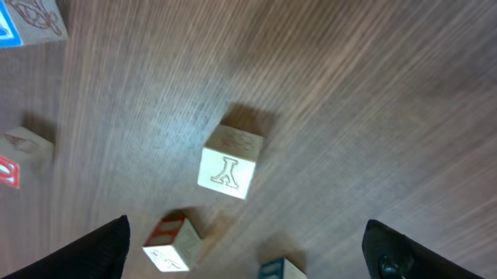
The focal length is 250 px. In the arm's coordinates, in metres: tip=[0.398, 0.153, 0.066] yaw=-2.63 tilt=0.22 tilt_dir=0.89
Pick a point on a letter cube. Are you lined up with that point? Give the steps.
Letter cube: at (230, 165)
Spot straight below the gripper: (271, 136)
Offset right in the image ≈ -0.019 m
Offset up in the image ≈ -0.005 m
Image right, in the arm's axes = (cos(yaw), sin(yaw)) = (cos(-2.63), sin(-2.63)) = (-0.872, -0.490)
Image up, in the arm's axes = (-sin(yaw), cos(yaw)) = (0.490, -0.872)
Move = offset right · image right + offset up · image up = -0.019 · (-0.872, -0.490) + (-0.005) · (0.490, -0.872) = (0.014, 0.014) m
New position = tip + move = (0.398, 0.153) + (0.014, 0.014) = (0.412, 0.167) m
Length of the move = √(0.014² + 0.014²) = 0.01980 m
Lined up (within 0.02 m)? 0.01980 < 0.02, so yes
